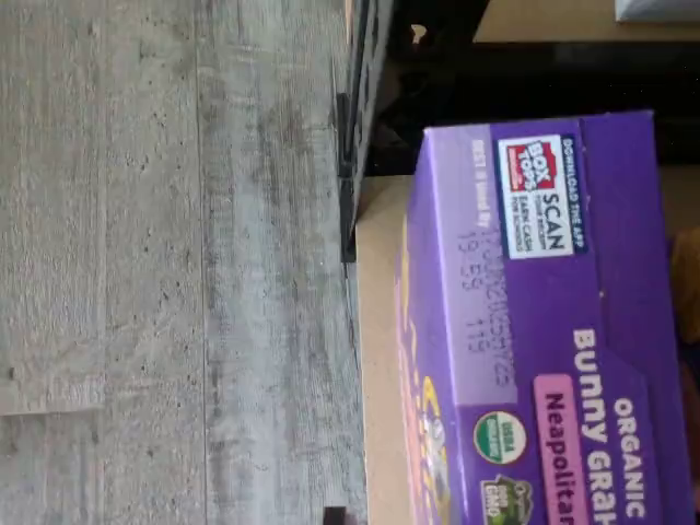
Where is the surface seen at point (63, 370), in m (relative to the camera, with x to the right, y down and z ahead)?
(-0.171, 0.055, 0.384)

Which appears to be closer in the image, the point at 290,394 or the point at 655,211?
the point at 655,211

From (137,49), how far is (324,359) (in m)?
0.227

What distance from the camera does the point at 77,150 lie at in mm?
405

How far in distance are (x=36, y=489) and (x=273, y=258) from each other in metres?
0.186

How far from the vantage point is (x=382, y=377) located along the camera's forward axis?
325 mm

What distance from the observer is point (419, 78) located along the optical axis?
248 millimetres

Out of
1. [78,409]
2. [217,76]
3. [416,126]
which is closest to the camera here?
[416,126]

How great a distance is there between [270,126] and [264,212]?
0.184ft

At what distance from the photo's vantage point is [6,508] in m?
0.369

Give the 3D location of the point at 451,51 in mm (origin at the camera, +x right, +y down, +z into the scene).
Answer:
(32, -77, 230)

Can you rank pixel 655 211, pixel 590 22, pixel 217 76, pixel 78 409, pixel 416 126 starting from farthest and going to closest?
1. pixel 217 76
2. pixel 78 409
3. pixel 590 22
4. pixel 416 126
5. pixel 655 211

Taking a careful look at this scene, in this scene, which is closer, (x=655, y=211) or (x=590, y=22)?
(x=655, y=211)

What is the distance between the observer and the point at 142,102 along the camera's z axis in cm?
41.3

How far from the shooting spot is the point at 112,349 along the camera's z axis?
0.387 meters

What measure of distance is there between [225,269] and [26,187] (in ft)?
0.423

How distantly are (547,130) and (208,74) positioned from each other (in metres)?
0.324

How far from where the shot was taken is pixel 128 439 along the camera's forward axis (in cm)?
38.0

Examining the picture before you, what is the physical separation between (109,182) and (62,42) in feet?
0.315

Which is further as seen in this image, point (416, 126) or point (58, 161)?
point (58, 161)

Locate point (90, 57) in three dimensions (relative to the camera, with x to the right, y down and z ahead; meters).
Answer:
(-0.168, -0.136, 0.415)

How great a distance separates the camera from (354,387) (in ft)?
1.296

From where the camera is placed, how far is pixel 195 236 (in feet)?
1.321
